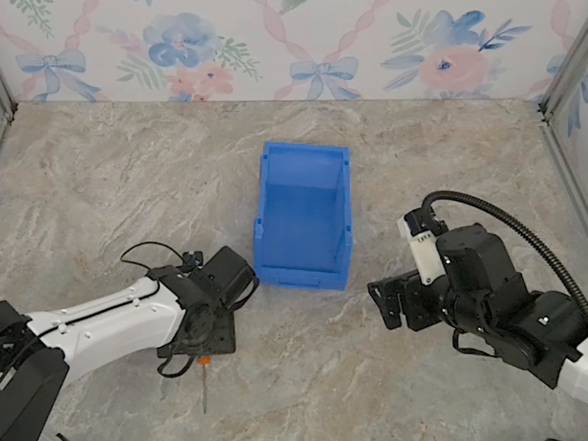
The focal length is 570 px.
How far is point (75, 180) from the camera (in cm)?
110.4
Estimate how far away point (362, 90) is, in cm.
124.3
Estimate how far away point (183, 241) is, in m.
1.021
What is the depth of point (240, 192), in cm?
108.5
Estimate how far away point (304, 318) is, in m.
0.930
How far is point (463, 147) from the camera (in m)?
1.152
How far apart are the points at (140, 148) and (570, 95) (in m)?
0.898
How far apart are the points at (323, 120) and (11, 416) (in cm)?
88.8
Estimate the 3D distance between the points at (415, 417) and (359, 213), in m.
0.359
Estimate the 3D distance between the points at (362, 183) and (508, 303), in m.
0.516
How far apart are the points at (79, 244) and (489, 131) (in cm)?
84.8
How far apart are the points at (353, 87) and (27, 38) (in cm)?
67.7
